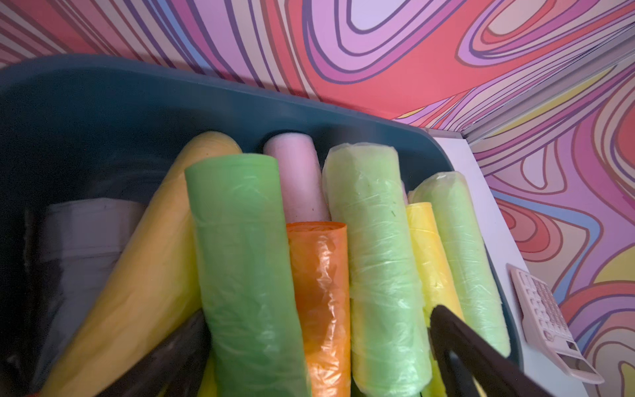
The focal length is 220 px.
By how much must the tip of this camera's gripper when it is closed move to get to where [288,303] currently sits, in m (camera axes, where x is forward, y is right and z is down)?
(0.003, -0.014, -0.005)

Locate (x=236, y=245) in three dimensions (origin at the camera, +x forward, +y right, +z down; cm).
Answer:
(9.1, -3.3, 1.9)

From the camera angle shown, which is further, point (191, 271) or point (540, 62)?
point (540, 62)

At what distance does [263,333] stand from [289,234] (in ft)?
0.152

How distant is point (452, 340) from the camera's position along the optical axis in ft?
0.258

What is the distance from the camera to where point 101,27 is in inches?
6.17

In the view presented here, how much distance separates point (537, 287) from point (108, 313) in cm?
57.2

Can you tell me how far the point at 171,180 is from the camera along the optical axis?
123mm

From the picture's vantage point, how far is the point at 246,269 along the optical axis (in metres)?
0.091

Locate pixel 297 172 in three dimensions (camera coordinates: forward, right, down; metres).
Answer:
(0.177, -0.017, -0.016)

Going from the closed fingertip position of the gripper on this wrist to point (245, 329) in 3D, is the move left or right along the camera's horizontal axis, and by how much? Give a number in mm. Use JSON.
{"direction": "left", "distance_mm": 29}

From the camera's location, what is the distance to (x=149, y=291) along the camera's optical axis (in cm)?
8.7

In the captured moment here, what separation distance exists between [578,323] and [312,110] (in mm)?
645

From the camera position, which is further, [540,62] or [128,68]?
[540,62]

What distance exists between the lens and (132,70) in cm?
11.7

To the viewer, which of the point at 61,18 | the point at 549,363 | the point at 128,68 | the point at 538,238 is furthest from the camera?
the point at 538,238

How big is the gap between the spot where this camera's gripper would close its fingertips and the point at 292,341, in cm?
1.4

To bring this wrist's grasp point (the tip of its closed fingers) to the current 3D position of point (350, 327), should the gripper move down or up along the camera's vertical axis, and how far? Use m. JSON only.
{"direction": "down", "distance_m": 0.026}

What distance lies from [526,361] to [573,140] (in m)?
0.380

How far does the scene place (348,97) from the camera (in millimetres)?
305

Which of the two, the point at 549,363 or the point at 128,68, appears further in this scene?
the point at 549,363

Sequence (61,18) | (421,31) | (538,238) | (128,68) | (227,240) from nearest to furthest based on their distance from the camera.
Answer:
(227,240), (128,68), (61,18), (421,31), (538,238)

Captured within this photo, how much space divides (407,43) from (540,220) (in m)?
0.470

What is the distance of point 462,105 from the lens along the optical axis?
0.428 m

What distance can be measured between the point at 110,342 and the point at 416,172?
302mm

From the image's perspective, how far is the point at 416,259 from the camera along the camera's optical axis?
0.167 metres

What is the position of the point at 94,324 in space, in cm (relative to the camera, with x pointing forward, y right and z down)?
(7.9, -8.0, 4.3)
